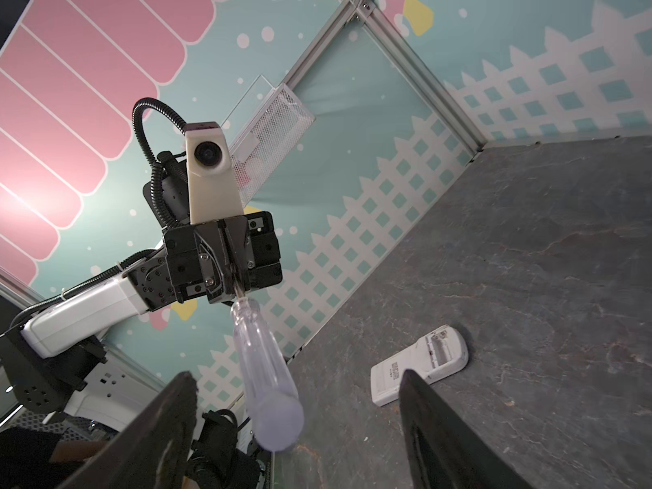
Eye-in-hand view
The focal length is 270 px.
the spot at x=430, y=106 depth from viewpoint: 67.6 cm
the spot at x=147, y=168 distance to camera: 60.6 cm
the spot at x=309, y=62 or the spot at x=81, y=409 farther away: the spot at x=309, y=62
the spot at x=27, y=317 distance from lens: 33.8 cm
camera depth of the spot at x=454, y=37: 51.3 cm
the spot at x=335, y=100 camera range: 64.2 cm
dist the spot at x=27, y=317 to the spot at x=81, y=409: 14.1 cm
